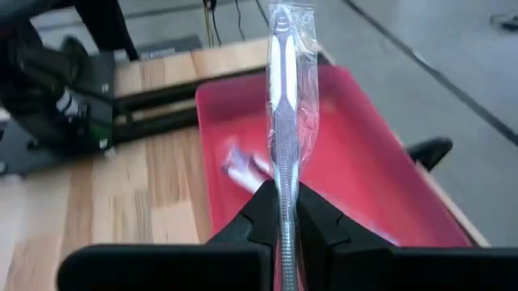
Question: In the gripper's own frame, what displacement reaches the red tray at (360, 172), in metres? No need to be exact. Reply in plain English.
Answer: In the end effector's own frame, reaching the red tray at (360, 172) takes a move of 0.11 metres right, 0.08 metres down and 0.18 metres forward.

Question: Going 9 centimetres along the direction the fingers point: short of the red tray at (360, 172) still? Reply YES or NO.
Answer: YES.

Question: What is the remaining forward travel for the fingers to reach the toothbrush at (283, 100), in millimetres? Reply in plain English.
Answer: Looking down the gripper's axis, the fingertips are behind the toothbrush at (283, 100) by 21 millimetres.

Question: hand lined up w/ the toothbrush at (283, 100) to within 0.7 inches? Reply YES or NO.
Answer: NO.

